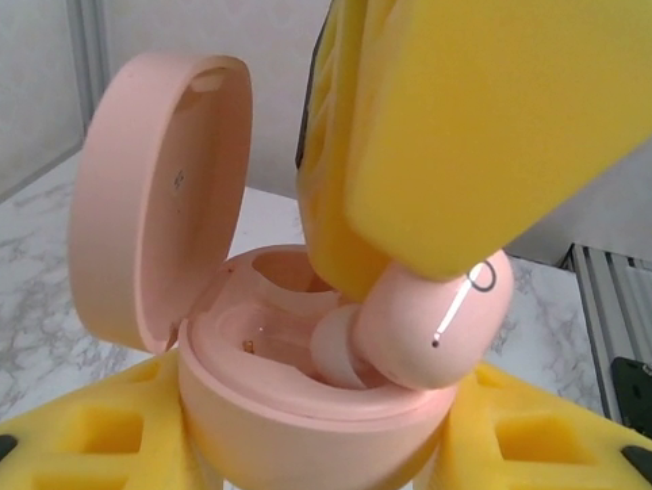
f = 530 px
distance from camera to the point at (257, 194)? 73.2 cm.
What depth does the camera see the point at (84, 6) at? 70.9 cm.
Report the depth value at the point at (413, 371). 6.1 cm.
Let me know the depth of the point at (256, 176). 81.8 cm.
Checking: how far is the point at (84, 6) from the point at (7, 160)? 23.8 cm.
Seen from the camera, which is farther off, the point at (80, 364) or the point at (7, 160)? The point at (7, 160).
